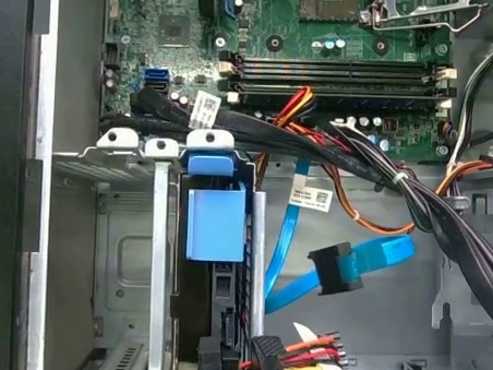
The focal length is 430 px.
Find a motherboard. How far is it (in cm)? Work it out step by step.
Position in the image: (247, 14)
Edge pixels: (106, 43), (448, 43)
Size in pixels = 448 - 106 = 342 px
True size: about 24.0 cm
Distance = focal length * true size / size in pixels = 430 * 24.0 / 342 = 30.2 cm
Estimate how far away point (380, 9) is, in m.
0.30
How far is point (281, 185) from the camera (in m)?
0.31
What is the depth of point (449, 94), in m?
0.28
